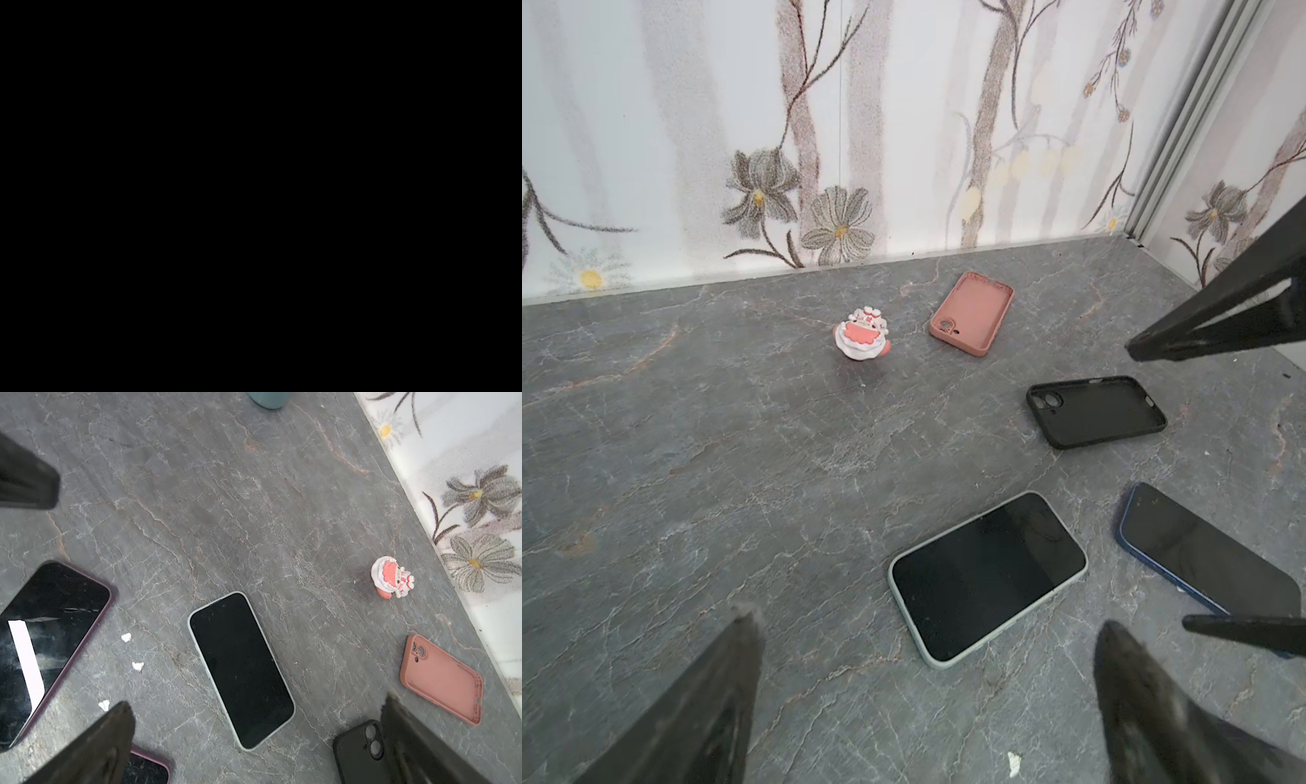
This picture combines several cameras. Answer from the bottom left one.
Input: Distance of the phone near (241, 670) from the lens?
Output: Close to 28.2cm.
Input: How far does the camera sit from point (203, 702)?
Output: Estimated at 27.1cm.
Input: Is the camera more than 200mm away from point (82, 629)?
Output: yes
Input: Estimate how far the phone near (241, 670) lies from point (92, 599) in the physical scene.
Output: I get 16.8cm.
